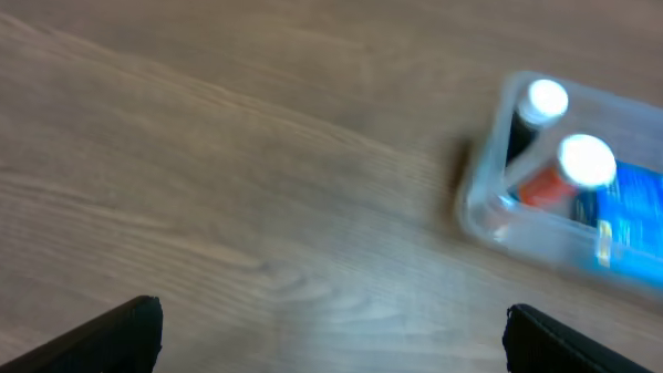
Can you tell if pixel (237, 158) is more than 73 centimeters away from the camera? Answer yes or no.
no
I want to know how far pixel (175, 197) is from the camera. Report lengths in centimeters.
34.7
i need the depth for pixel (220, 288)
Report lengths in centimeters.
31.8
Pixel (628, 364) is how far from the camera in centimeters?
6.3
